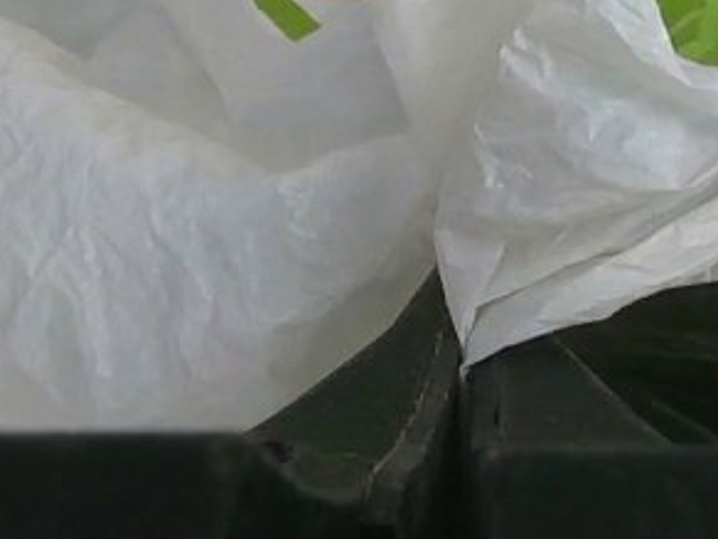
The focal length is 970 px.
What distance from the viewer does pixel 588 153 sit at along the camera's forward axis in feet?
0.35

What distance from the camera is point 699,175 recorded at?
0.348 feet

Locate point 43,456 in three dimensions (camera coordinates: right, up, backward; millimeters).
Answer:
(-11, -6, -37)

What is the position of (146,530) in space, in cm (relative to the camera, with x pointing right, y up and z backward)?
(-0.7, -0.9, -3.5)

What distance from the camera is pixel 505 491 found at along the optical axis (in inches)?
1.34

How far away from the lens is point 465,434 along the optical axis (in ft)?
0.28

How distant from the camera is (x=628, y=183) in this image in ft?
0.34

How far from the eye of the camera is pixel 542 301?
10.9cm

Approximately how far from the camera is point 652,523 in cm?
3.2

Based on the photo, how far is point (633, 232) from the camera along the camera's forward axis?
109 millimetres

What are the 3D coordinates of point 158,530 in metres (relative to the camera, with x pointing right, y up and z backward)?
(-0.007, -0.009, -0.035)

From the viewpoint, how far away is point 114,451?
1.45 inches
